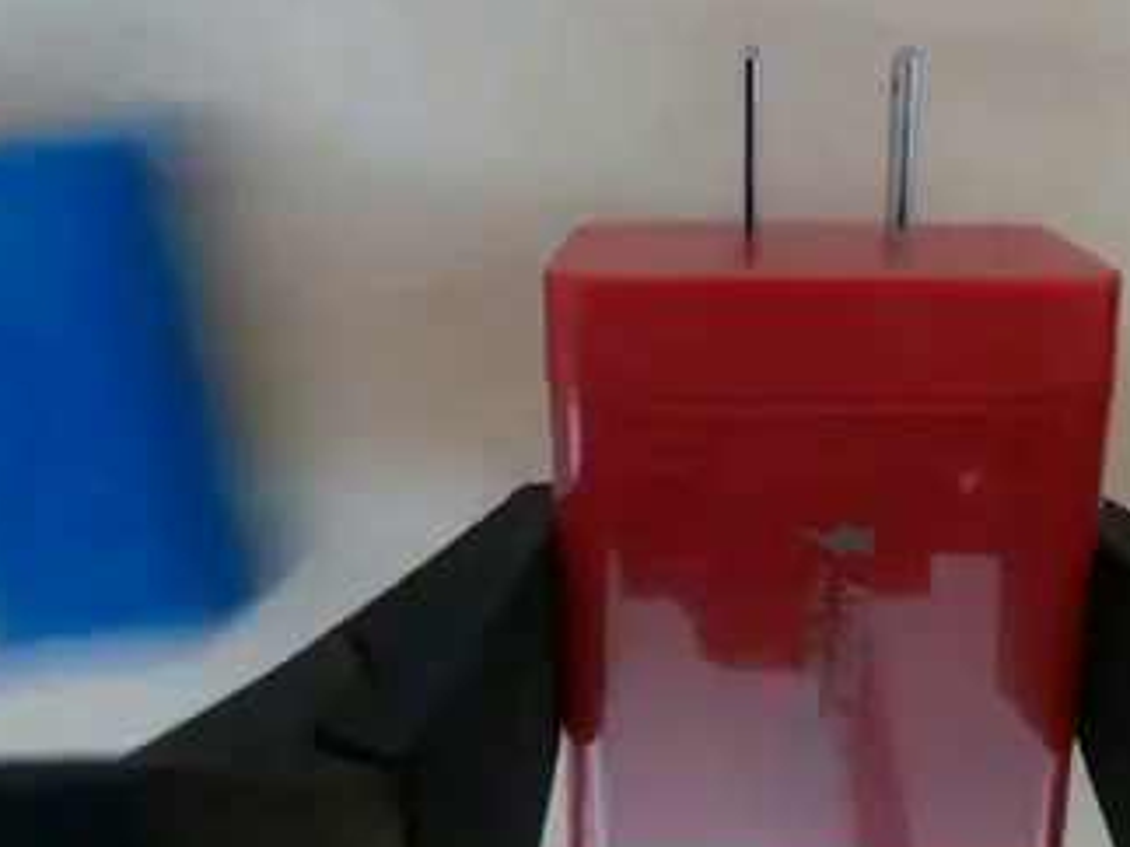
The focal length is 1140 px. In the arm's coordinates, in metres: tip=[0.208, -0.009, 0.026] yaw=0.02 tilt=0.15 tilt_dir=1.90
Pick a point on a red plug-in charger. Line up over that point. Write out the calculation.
Red plug-in charger: pixel (834, 551)
Where the gripper would land: (818, 535)
Gap right in the image ≈ -0.001 m
Gap up in the image ≈ 0.007 m
Image right, in the arm's axes = (cos(yaw), sin(yaw)) = (cos(0.02), sin(0.02)) = (1.000, 0.020)
Image up, in the arm's axes = (-sin(yaw), cos(yaw)) = (-0.020, 1.000)
Move = gap right × image right + gap up × image up = -0.001 × (1.000, 0.020) + 0.007 × (-0.020, 1.000) = (-0.001, 0.007) m
Target = tip + move = (0.208, -0.009) + (-0.001, 0.007) = (0.207, -0.002) m
Distance to move = √((-0.001)² + 0.007²) = 0.007 m
Lined up already (within 0.02 m)? 0.007 < 0.02, so yes
